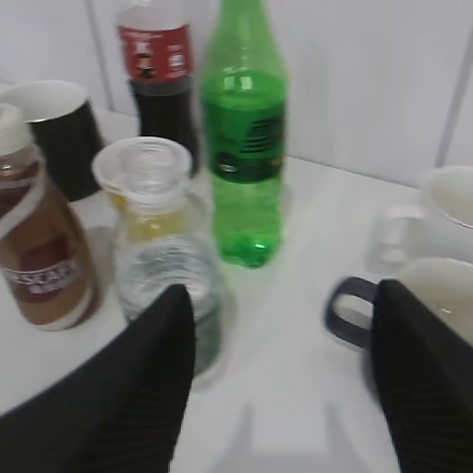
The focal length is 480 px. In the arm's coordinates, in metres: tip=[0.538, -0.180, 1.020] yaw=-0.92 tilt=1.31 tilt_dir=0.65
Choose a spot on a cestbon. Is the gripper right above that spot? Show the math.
Cestbon: pixel (165, 257)
Going straight down, the gripper lands: below the image
Offset right in the image: about -0.058 m
Offset up in the image: about 0.097 m
Image right, in the arm's axes = (cos(yaw), sin(yaw)) = (cos(-0.92), sin(-0.92)) = (0.606, -0.796)
Image up, in the arm's axes = (-sin(yaw), cos(yaw)) = (0.796, 0.606)
Move = offset right * image right + offset up * image up = -0.058 * (0.606, -0.796) + 0.097 * (0.796, 0.606) = (0.042, 0.105) m
Target = tip + move = (0.538, -0.180) + (0.042, 0.105) = (0.580, -0.075) m
Length of the move = sqrt(0.042^2 + 0.105^2) = 0.113 m
Lined up (within 0.02 m)? 0.113 >= 0.02, so no
